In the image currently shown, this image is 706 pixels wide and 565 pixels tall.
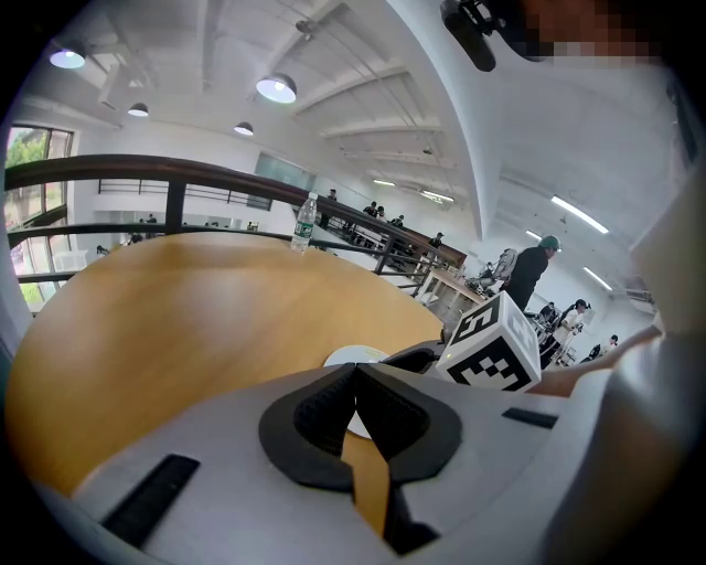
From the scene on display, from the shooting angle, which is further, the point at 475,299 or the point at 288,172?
the point at 288,172

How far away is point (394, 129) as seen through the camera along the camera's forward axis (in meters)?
3.334

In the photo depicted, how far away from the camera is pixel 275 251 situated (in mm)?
557

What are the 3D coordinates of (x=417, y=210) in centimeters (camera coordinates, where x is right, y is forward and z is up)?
(244.0, 585.3, 269.8)

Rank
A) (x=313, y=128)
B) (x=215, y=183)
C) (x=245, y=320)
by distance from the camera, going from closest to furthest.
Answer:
(x=245, y=320) < (x=215, y=183) < (x=313, y=128)

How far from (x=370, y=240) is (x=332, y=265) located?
4524 millimetres

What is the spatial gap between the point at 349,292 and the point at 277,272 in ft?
0.698

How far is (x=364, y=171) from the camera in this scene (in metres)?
6.494

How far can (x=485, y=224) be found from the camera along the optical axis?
3.964 meters

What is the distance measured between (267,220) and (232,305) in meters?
6.304

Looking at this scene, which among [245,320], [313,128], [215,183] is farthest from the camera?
[313,128]

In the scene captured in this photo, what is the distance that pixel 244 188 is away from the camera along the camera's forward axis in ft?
1.697

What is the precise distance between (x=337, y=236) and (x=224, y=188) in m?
4.879

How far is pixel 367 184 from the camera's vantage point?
658.1 cm

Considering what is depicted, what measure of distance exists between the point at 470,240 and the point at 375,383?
21.485 ft

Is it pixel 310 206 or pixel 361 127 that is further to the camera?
pixel 361 127

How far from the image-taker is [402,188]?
597.9 cm

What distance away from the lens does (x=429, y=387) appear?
6.4 cm

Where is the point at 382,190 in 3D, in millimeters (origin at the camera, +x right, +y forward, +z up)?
(1190, 6394, 3778)

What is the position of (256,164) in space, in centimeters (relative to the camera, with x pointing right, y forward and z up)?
(-340.5, 463.8, 405.8)

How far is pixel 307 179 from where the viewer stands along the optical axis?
6.144 meters

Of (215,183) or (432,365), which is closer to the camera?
(432,365)

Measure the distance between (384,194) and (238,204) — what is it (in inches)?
216.50
